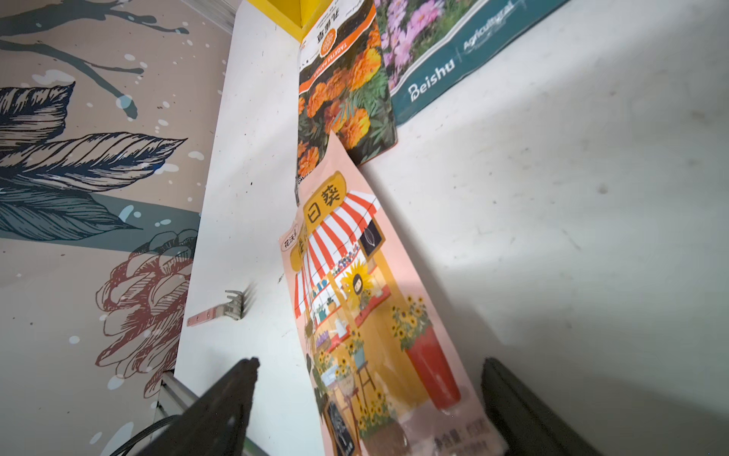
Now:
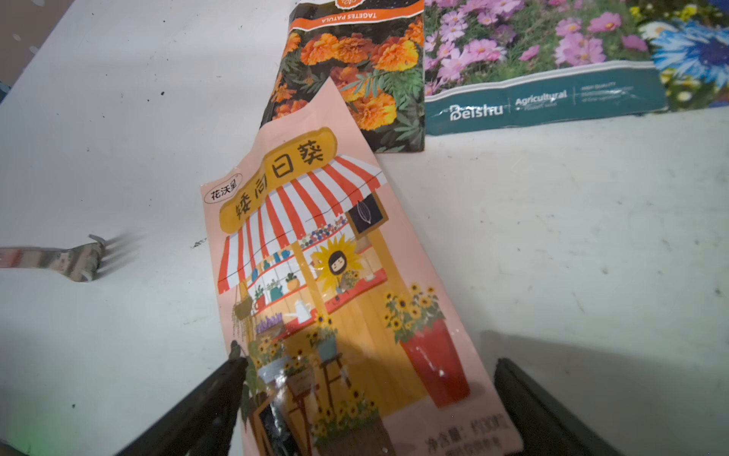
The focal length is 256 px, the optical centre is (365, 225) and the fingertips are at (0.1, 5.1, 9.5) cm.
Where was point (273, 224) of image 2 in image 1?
[313, 260]
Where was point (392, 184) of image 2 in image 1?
[380, 190]
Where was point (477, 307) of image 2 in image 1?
[462, 277]
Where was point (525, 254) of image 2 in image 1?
[502, 205]
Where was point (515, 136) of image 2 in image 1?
[474, 81]
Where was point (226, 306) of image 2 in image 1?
[300, 327]
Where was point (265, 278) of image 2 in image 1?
[315, 304]
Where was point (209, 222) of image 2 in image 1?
[285, 266]
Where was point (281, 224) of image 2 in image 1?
[318, 259]
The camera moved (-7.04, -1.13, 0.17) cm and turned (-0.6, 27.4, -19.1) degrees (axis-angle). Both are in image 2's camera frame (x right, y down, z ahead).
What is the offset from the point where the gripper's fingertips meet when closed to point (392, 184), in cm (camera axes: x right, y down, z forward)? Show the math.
Same point in image 1: (380, 190)
Lens distortion: small
Corrected for the turn = (380, 190) rotated by (0.6, -27.4, 19.1) degrees = (266, 170)
Disparity in x = 266 - 392 = -126 px
Pixels from centre = 266 - 365 = -99 px
Depth = (focal length * move right - pixels from centre * move ahead) / disparity = (256 * (-7.04) - (-99) * 0.17) / (-126) = (-1802.24 - (-16.83)) / (-126) = -1785.41 / (-126) = 14.2 cm
Right of the camera: about 1.5 cm
Down from the camera: about -2.1 cm
From the fingertips = (right, down, depth) - fingertips = (1.5, -2.1, 14.2) - (0.1, 5.1, 9.5) = (1.4, -7.2, 4.7) cm
Between the fingers? no
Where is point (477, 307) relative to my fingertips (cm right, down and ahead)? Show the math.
Same point in image 1: (462, 277)
Lens distortion: small
Corrected for the turn = (462, 277) rotated by (0.6, -27.4, 19.1) degrees = (317, 280)
Disparity in x = 317 - 477 = -160 px
Pixels from centre = 317 - 365 = -48 px
Depth = (focal length * move right - pixels from centre * move ahead) / disparity = (256 * (-7.04) - (-48) * 0.17) / (-160) = (-1802.24 - (-8.16)) / (-160) = -1794.08 / (-160) = 11.2 cm
Right of the camera: about 4.9 cm
Down from the camera: about 3.3 cm
From the fingertips = (right, down, depth) - fingertips = (4.9, 3.3, 11.2) - (0.1, 5.1, 9.5) = (4.8, -1.8, 1.7) cm
Between the fingers? no
